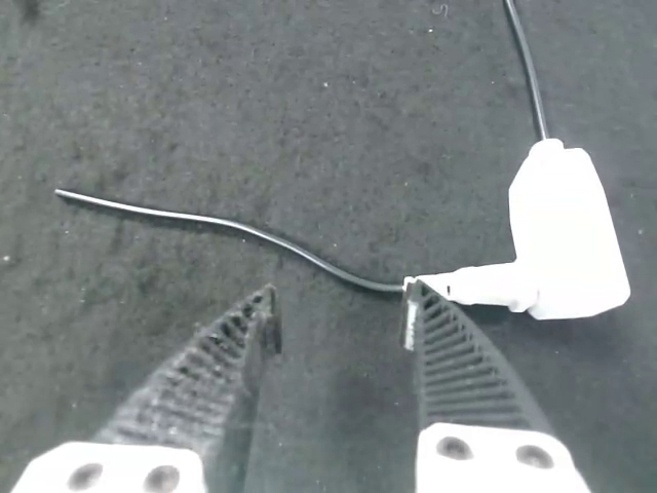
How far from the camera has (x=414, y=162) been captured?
171 mm

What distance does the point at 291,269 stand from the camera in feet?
0.528

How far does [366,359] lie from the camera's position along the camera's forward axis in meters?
0.153

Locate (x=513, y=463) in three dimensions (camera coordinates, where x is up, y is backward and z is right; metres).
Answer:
(-0.035, -0.074, 0.030)

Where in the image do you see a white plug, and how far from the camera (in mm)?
[484,285], 144 mm

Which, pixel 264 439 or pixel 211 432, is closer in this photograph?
pixel 211 432

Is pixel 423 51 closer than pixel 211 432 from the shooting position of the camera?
No

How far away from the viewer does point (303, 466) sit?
0.146 meters

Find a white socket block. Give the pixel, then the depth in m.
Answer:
(570, 241), 0.136 m

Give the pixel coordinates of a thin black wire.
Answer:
[228, 223]

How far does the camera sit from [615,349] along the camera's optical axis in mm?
154

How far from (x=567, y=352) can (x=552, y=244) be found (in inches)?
1.56

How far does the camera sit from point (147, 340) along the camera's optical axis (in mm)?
156

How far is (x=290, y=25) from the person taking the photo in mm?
185

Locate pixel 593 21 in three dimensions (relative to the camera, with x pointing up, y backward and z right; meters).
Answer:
(0.086, -0.183, 0.106)

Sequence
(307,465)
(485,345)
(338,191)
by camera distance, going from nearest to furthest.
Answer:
(485,345)
(307,465)
(338,191)

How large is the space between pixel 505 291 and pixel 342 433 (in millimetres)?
68

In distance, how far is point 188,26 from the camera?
186 mm

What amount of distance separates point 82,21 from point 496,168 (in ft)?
0.566

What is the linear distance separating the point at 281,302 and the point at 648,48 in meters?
0.171
